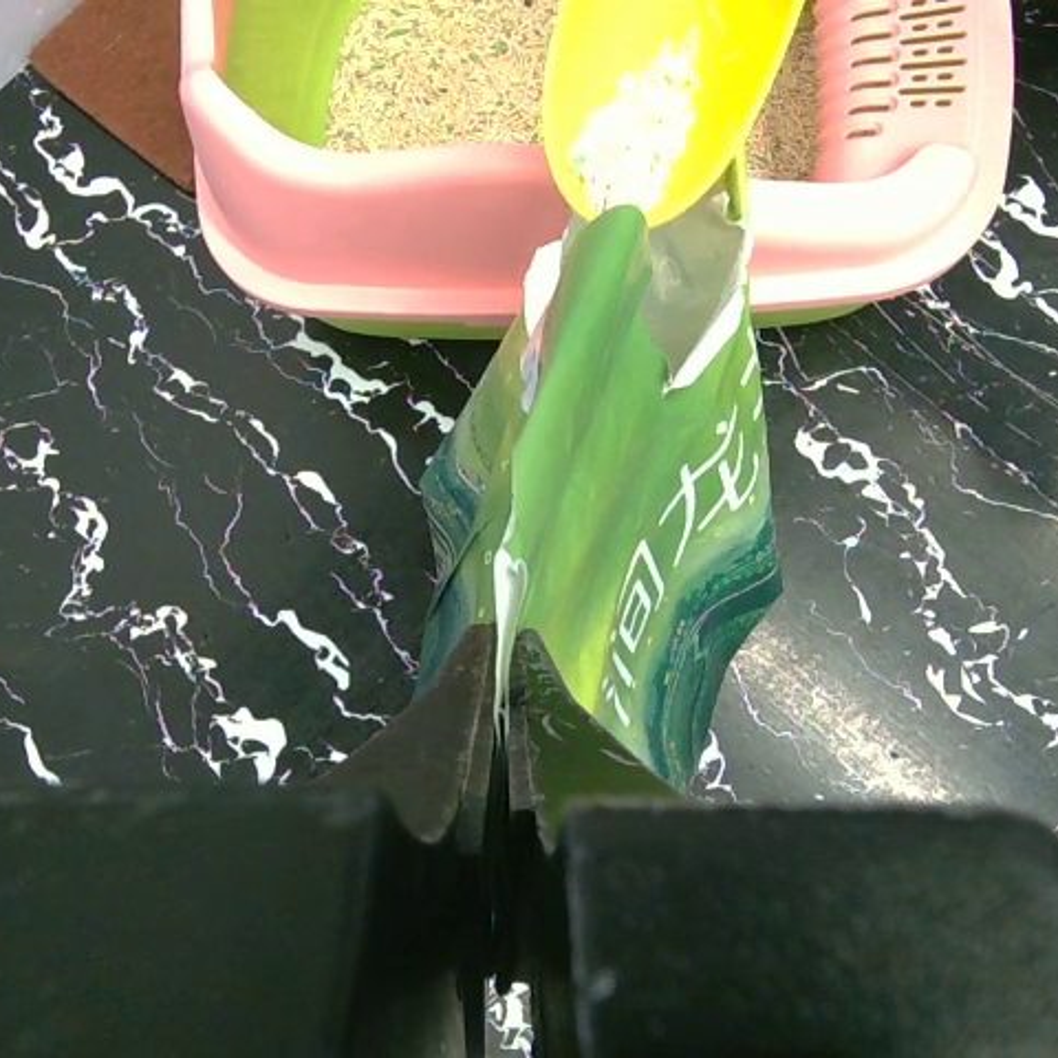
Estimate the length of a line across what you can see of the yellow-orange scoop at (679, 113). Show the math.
Real size ≈ 5.4 cm
Edge pixels: (543, 113), (757, 113)
Size in pixels = 757 - 543 = 214 px
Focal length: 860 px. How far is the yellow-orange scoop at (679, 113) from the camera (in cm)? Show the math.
Distance = focal length * real size / size in pixels = 860 * 5.4 / 214 = 21.7 cm
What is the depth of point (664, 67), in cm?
21.5
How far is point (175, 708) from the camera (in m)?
0.431
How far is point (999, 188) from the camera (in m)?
0.354
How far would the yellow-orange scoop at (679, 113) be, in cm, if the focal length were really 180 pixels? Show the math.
Distance = focal length * real size / size in pixels = 180 * 5.4 / 214 = 4.5 cm
